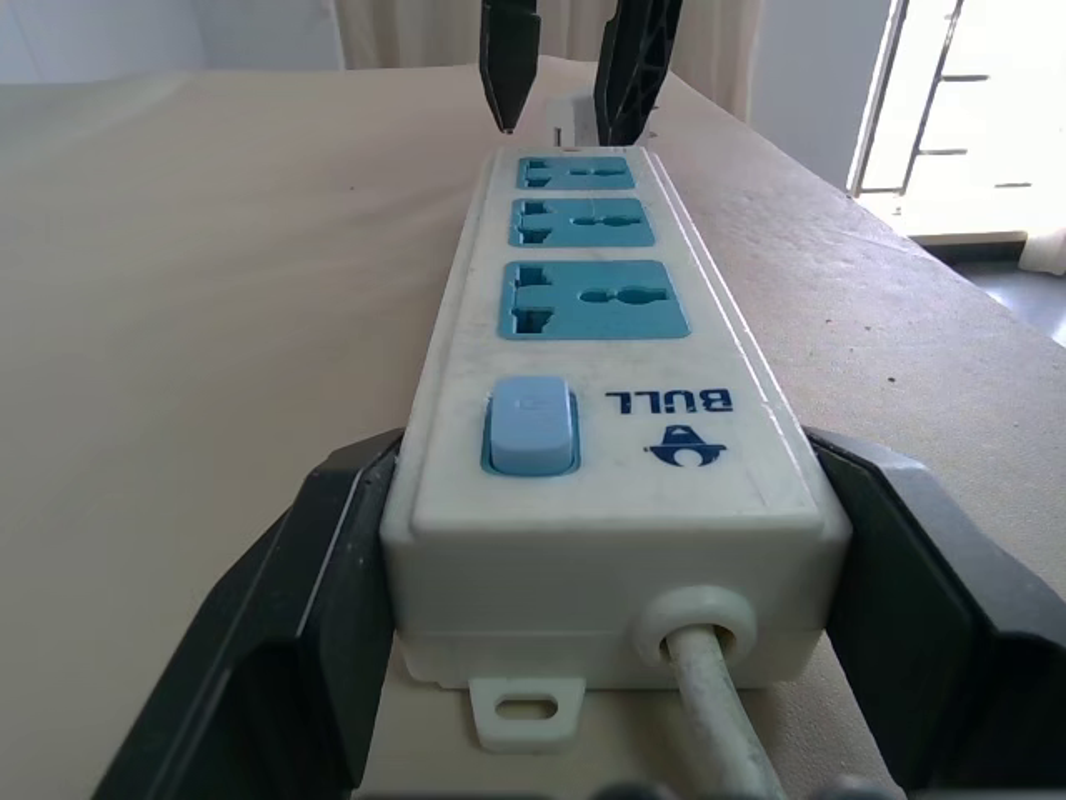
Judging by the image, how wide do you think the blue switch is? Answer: approximately 11mm
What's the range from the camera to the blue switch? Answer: approximately 85mm
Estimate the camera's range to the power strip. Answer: approximately 80mm
